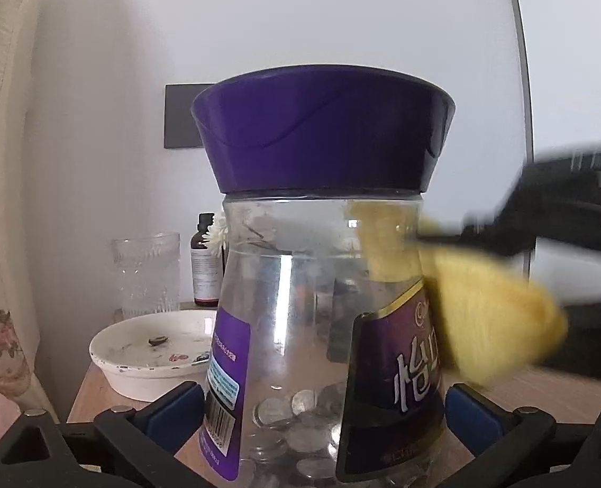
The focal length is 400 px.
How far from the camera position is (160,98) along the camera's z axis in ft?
1.560

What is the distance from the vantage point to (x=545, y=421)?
7.8cm

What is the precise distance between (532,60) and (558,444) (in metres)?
0.773

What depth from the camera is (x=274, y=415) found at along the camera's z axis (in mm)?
110

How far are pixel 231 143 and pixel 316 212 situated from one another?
3.0 cm

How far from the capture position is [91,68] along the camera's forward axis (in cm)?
44.1

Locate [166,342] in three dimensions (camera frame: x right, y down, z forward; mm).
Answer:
(-122, 86, 339)

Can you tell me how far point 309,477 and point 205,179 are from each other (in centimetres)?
44.8

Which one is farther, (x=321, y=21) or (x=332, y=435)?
(x=321, y=21)

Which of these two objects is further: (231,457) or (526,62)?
(526,62)

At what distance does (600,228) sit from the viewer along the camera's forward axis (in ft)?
0.360

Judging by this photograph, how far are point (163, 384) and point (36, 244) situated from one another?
1.122 ft

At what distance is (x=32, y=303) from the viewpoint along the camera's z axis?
1.373ft

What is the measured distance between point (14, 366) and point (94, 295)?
0.152 metres

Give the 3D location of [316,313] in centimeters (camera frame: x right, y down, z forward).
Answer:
(0.4, 1.9, 11.0)

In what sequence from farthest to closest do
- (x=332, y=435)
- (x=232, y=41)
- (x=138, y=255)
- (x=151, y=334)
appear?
(x=232, y=41) → (x=138, y=255) → (x=151, y=334) → (x=332, y=435)

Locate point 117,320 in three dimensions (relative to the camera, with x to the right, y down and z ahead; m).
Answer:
(-0.233, 0.090, 0.459)

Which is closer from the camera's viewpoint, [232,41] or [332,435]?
[332,435]

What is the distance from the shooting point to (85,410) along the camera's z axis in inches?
8.91

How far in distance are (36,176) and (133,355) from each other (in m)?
0.302

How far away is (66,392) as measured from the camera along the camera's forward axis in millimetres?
463

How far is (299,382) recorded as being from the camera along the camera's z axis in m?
0.109

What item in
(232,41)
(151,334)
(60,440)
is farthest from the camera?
(232,41)
